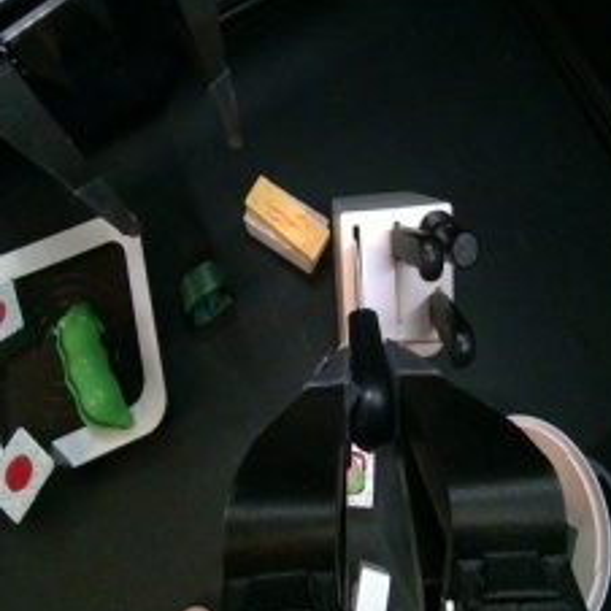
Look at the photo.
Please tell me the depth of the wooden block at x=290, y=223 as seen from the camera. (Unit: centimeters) Estimated at 36.9 cm.
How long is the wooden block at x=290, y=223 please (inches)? It comes to about 3.0 in.
